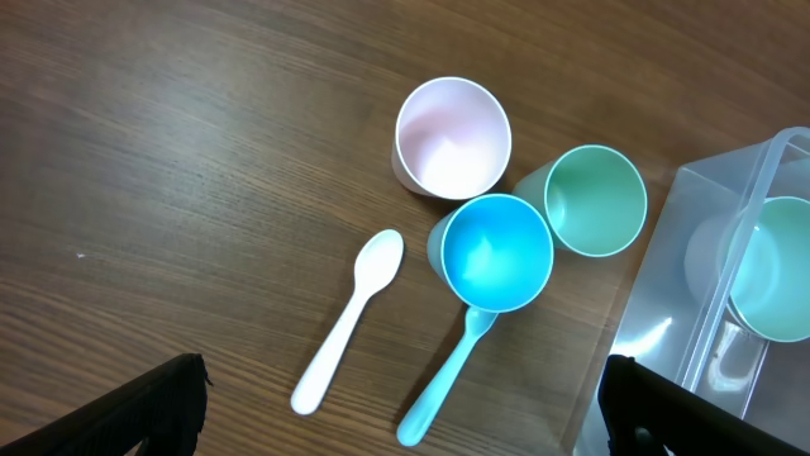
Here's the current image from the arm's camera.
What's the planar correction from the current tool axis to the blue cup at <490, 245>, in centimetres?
The sideways and vertical offset from the gripper's axis to the blue cup at <490, 245> is 6.9 cm to the right and 8.8 cm down.
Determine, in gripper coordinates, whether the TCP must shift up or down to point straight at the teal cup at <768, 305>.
In the gripper frame, pointing straight at the teal cup at <768, 305> requires the gripper to move down.
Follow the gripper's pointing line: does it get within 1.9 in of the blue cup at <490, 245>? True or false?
False.
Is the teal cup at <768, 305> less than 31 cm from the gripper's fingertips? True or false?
False.
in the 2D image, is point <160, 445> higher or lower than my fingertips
In the 2D image, point <160, 445> appears lower than the fingertips.
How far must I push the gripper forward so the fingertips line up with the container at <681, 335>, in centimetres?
I'd say 16.1 cm.
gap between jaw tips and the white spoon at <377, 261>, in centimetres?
My estimate: 23.3 cm.
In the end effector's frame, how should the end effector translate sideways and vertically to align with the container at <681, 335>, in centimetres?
The gripper should go 20.0 cm to the right and 12.6 cm down.
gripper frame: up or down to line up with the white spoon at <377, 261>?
It's down.
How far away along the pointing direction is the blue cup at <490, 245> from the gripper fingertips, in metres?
That'd be 0.226 m.
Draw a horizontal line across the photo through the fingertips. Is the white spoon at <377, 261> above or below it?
The white spoon at <377, 261> appears above the fingertips in the photo.
